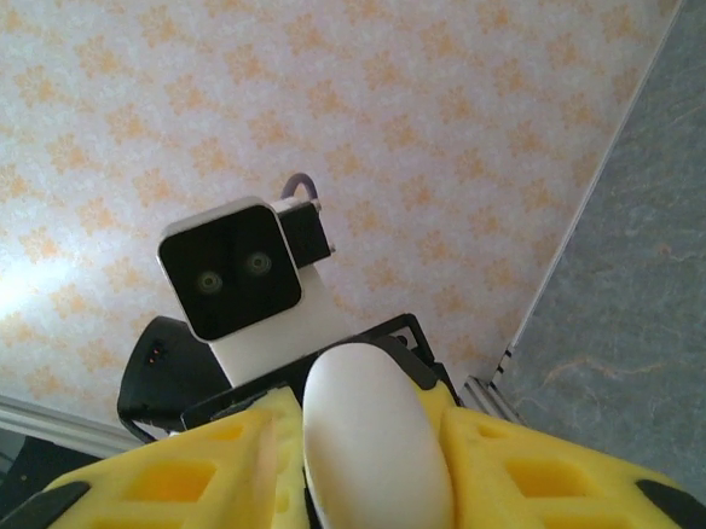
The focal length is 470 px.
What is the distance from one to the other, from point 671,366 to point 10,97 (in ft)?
2.867

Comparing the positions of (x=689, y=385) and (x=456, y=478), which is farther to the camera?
(x=689, y=385)

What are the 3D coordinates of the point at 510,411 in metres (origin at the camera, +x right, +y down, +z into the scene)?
(0.228, 0.212, 0.684)

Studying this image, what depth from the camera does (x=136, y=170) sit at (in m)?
0.685

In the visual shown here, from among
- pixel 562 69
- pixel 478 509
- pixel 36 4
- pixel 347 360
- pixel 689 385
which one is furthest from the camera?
pixel 562 69

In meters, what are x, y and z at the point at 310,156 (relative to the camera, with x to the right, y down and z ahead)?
(-0.064, -0.163, 0.707)

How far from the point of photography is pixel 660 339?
0.479m

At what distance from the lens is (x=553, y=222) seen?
30.43 inches

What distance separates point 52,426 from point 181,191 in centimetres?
42.5

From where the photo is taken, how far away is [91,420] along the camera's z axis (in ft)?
2.529

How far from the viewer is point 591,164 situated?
0.755m

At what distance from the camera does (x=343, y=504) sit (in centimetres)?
7.6

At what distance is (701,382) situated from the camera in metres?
0.423

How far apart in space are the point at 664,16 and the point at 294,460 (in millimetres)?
888

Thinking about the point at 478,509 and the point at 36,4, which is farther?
the point at 36,4

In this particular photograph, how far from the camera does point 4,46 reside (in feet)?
2.074

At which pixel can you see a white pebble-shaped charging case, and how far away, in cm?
(374, 480), 7.4 cm

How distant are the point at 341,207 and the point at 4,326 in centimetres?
54.7
